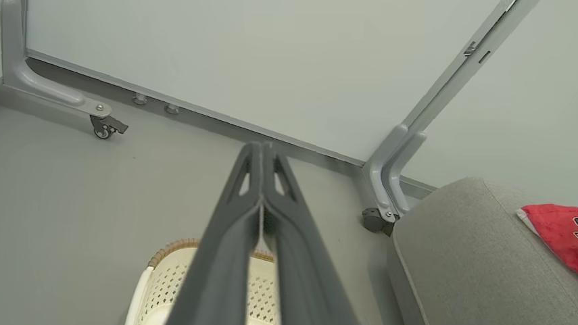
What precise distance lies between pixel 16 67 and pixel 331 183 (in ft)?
2.662

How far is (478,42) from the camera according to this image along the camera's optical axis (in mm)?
802

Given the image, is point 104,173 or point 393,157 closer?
point 104,173

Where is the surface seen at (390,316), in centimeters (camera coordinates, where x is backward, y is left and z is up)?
(-74.3, -21.1, -32.3)

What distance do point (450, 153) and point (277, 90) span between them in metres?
0.566

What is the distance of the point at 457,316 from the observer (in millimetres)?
566

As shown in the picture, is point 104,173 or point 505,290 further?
point 104,173

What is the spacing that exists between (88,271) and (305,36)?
626 mm

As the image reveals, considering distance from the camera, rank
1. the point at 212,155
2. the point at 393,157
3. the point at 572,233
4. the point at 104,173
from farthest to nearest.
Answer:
the point at 393,157 > the point at 212,155 > the point at 104,173 > the point at 572,233

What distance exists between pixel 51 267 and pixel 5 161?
0.784ft

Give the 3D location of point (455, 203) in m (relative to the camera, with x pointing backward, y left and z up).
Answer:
(-0.652, -0.306, -0.075)

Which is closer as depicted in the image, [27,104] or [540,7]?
[27,104]

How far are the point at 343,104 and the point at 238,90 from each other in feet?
0.898

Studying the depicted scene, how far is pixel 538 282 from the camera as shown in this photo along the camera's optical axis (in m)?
0.502

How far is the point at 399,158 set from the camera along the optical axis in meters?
0.992

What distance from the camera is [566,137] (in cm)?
103.0

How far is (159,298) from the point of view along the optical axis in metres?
0.476

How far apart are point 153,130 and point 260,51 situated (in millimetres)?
332

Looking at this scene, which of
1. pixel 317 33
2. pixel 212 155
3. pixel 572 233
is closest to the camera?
pixel 572 233

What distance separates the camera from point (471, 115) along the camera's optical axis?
943mm

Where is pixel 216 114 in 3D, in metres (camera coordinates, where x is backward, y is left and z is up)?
(-0.842, 0.187, 0.126)

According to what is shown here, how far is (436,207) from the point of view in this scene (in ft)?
2.238

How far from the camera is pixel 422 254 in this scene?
0.666 m
